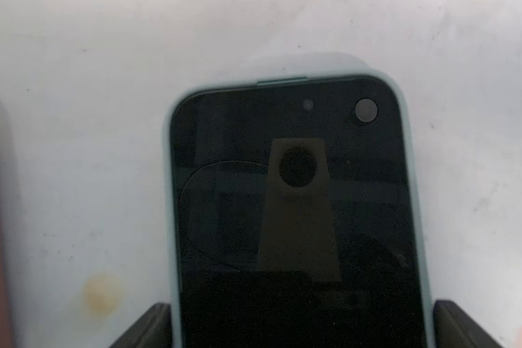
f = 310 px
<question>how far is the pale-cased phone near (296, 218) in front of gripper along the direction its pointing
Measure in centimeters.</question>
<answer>1.0 centimeters</answer>
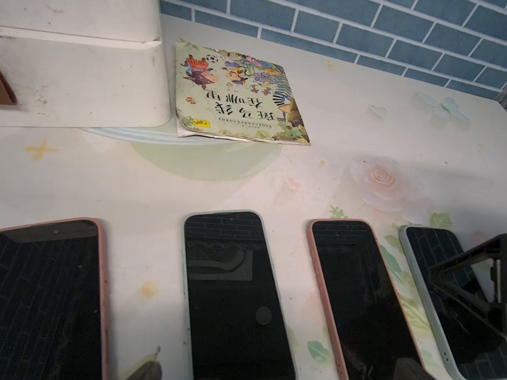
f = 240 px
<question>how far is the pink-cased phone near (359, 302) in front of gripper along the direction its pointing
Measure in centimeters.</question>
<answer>10.2 centimeters</answer>
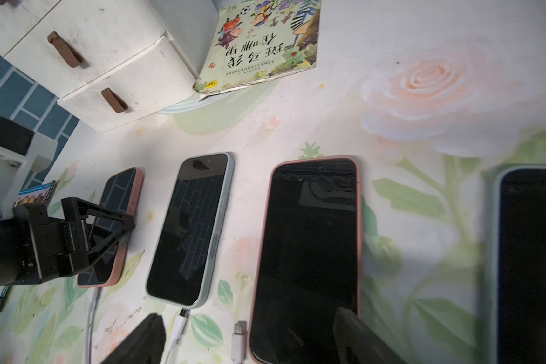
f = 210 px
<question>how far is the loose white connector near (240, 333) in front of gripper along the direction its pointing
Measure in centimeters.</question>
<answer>4.2 centimeters</answer>
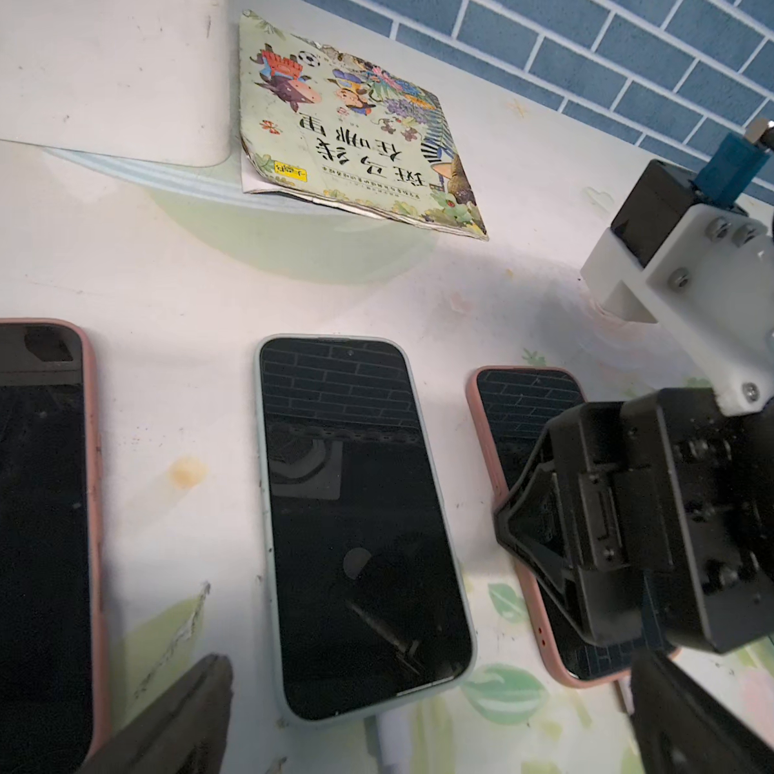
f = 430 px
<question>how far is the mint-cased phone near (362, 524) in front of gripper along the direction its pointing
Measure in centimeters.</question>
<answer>7.4 centimeters</answer>
